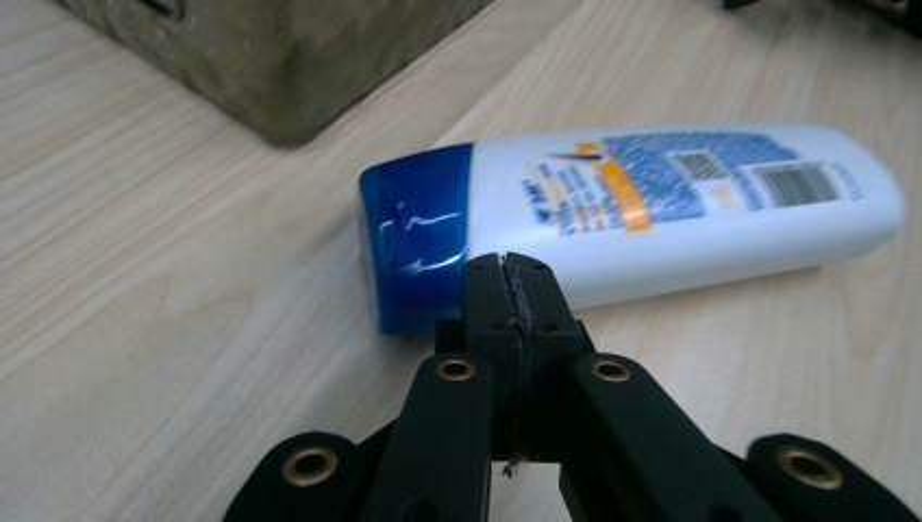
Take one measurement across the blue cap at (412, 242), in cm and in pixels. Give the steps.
Actual size ≈ 2.4 cm
Endpoints: (370, 249), (467, 235)
Size in the image = √((467 − 370)² + (249 − 235)²) = 98 px
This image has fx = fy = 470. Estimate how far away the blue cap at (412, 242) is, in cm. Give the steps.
Depth = focal length × actual size / size in the image = 470 × 2.4 / 98 = 11.5 cm
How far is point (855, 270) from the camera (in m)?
0.176
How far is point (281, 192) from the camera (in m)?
0.152
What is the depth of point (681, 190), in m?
0.131
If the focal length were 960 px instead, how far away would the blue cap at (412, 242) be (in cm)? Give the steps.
Depth = focal length × actual size / size in the image = 960 × 2.4 / 98 = 23.5 cm
